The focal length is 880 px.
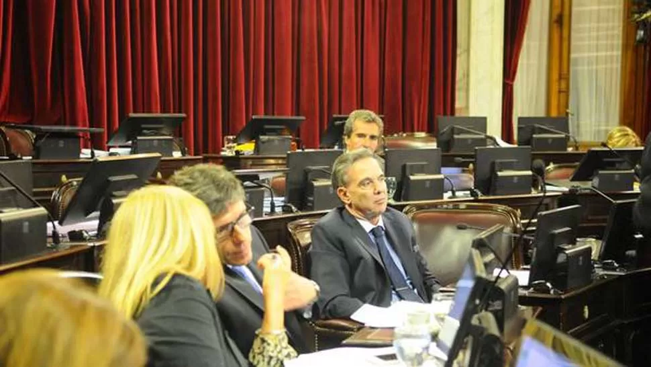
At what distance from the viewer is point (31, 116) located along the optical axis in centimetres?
827

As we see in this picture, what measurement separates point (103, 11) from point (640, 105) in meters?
6.73

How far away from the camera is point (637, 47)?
11.1 metres

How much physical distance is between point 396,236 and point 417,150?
203 centimetres

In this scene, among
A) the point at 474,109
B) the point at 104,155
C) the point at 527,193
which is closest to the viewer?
the point at 527,193

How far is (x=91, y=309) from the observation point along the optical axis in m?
1.04

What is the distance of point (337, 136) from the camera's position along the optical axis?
845cm

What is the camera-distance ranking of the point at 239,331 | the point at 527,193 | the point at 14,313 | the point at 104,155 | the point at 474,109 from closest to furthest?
1. the point at 14,313
2. the point at 239,331
3. the point at 527,193
4. the point at 104,155
5. the point at 474,109

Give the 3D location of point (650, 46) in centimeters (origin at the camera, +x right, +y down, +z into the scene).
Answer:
(404, -170, 1093)

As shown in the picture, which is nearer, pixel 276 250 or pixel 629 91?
pixel 276 250

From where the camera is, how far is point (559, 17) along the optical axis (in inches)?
442

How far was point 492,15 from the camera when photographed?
34.4 ft

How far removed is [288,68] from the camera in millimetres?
10148

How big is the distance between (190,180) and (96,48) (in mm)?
6488

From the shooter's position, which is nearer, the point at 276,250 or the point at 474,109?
the point at 276,250

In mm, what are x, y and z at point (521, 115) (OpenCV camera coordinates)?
(2517, -873, 11266)

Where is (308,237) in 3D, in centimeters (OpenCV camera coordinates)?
(-8, 24, 387)

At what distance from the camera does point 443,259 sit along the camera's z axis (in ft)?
13.4

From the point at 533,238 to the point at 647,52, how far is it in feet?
27.8

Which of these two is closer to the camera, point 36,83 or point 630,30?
point 36,83

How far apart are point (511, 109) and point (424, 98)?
1111 mm

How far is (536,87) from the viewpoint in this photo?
11.4 m

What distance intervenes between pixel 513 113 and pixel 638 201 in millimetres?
7389
